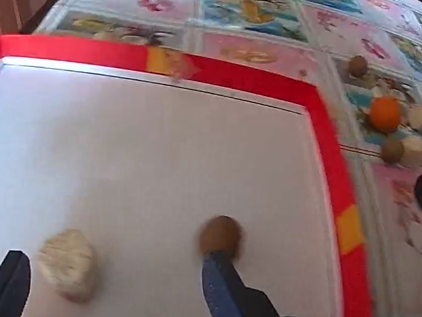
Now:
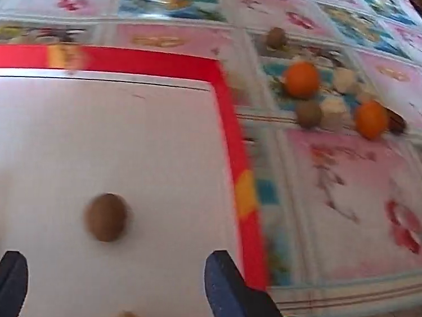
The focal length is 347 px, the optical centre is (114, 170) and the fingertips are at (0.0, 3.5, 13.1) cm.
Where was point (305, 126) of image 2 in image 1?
[388, 160]
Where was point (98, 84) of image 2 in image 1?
[197, 95]
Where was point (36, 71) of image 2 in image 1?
[133, 73]
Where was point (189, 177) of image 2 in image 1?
[294, 205]
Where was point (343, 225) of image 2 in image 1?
[418, 262]
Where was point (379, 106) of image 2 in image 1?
out of view
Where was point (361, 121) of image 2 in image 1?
out of view
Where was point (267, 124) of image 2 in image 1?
[355, 156]
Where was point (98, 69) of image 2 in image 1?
[199, 79]
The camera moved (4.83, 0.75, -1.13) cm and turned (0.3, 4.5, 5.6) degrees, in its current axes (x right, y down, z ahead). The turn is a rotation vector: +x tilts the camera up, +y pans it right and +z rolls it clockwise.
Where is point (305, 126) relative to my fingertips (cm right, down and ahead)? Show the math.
Match in image 1: (388, 160)
Lens distortion: too large to triangulate
Depth ≈ 23.2 cm
Right of the camera ≈ 14.4 cm
Down from the camera ≈ -3.4 cm
Offset = (right, down, depth) − fingertips = (14.4, -3.4, 23.2) − (0.0, 3.5, 13.1) = (14.4, -6.9, 10.1) cm
Would the fingertips close on that exact spot? no
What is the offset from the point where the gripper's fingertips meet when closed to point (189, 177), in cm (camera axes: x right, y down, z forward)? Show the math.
Match in image 1: (294, 205)
Lens distortion: too large to triangulate
Depth ≈ 20.6 cm
Right of the camera = (x − centre x) × depth / focal length = (189 − 114) × 20.6 / 347 = 4.5 cm
Down from the camera = (y − centre y) × depth / focal length = (177 − 170) × 20.6 / 347 = 0.4 cm
Offset = (right, down, depth) − fingertips = (4.5, 0.4, 20.6) − (0.0, 3.5, 13.1) = (4.5, -3.1, 7.5) cm
Would the fingertips close on that exact spot? no
